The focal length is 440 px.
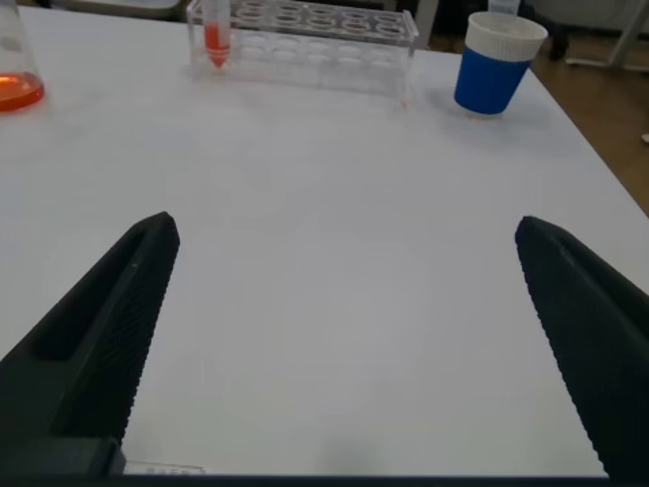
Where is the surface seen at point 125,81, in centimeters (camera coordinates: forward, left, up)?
(47.2, 21.8, 17.6)

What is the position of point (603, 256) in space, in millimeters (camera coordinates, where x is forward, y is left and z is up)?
(343, -216, -10)

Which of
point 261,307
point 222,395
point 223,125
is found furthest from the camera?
point 223,125

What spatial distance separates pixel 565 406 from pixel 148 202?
312 mm

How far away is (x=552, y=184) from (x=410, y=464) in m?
0.305

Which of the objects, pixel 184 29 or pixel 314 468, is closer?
pixel 314 468

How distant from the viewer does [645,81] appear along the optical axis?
2.705m

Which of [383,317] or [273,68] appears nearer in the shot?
[383,317]

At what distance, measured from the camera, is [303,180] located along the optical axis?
377 millimetres

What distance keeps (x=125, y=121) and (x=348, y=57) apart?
0.250 m

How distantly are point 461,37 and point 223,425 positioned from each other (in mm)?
3303

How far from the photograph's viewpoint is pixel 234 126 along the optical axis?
0.429 metres

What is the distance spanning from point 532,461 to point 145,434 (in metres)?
0.195

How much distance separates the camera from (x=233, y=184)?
362 mm

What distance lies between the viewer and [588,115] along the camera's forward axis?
7.419 feet

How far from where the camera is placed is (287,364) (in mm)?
249

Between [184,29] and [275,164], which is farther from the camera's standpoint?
[184,29]

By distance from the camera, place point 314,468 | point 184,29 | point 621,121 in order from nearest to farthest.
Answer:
point 314,468 → point 184,29 → point 621,121

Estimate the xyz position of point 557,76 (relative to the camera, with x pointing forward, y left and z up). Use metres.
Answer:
(2.613, -1.375, 0.985)

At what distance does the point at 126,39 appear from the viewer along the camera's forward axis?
55.2cm

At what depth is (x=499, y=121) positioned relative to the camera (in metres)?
0.494

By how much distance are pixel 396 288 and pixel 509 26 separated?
339 mm

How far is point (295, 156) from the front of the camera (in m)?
0.402
